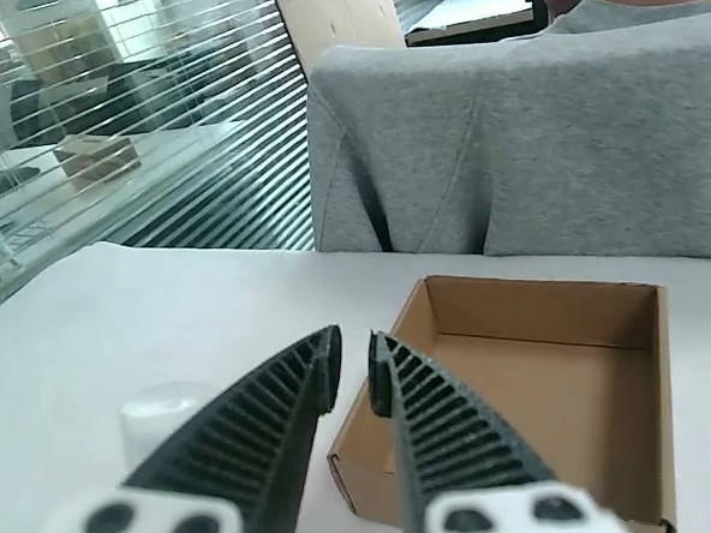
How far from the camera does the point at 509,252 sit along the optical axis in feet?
1.59

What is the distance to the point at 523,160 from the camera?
0.42 metres

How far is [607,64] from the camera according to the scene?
1.171 ft

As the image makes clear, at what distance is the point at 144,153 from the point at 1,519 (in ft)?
2.62

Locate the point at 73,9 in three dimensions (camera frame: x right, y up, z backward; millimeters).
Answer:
(-474, 435, -925)

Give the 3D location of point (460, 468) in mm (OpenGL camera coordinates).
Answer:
(16, -32, -85)

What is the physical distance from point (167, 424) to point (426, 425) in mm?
346

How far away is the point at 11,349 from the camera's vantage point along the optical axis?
1.830ft

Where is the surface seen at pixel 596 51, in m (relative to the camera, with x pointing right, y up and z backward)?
(0.163, 0.146, -0.360)

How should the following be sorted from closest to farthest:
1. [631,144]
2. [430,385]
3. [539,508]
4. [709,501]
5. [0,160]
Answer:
[539,508] → [430,385] → [709,501] → [631,144] → [0,160]

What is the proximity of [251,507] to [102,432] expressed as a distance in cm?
38.6

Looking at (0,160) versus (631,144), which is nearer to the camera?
(631,144)

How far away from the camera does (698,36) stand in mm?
338

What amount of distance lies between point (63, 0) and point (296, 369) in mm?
1027

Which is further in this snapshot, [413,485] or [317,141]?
[317,141]

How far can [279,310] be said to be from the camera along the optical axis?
497mm

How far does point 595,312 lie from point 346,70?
270 millimetres

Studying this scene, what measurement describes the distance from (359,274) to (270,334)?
0.10m

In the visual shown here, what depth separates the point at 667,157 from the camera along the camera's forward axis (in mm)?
382

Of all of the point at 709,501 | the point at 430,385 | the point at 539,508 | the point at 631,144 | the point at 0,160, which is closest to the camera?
the point at 539,508

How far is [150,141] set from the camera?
1.07 meters

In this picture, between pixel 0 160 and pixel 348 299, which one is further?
pixel 0 160

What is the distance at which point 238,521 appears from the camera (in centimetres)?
7.7
